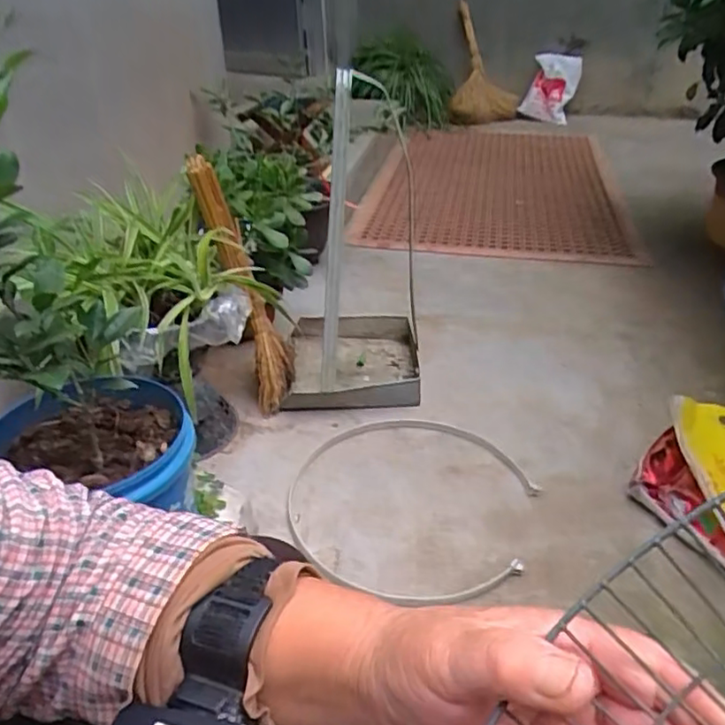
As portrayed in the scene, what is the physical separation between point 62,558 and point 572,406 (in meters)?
1.136

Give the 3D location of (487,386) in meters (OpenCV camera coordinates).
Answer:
(0.276, 0.054, 1.398)

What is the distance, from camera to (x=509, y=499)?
1102 mm

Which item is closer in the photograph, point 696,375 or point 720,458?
point 720,458

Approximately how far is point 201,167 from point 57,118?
1.384 feet

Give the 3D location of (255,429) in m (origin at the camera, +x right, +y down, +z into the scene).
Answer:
(-0.212, 0.132, 1.254)

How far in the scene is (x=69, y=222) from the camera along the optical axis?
42.86 inches

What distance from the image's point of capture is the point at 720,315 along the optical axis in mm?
1552

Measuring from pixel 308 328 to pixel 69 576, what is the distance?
121.6 cm

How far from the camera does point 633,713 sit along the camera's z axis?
23.0 centimetres

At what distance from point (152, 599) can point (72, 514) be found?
0.074m

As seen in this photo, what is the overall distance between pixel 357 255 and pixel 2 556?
5.966 feet

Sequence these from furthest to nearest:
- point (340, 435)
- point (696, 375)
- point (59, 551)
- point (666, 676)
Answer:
1. point (696, 375)
2. point (340, 435)
3. point (59, 551)
4. point (666, 676)

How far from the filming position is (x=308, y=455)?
1182 millimetres

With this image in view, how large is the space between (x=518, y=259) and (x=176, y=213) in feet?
3.952

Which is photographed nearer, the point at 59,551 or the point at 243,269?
the point at 59,551

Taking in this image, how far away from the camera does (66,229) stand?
104.7cm

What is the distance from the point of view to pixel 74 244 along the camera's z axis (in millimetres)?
1025

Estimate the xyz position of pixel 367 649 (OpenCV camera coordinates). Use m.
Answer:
(0.002, 0.120, 0.265)

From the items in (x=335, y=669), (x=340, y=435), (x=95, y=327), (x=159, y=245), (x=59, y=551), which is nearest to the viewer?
(x=335, y=669)

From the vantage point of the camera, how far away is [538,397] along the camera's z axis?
4.381ft

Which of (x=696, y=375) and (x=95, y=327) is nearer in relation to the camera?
(x=95, y=327)

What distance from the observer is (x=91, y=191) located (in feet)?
3.749
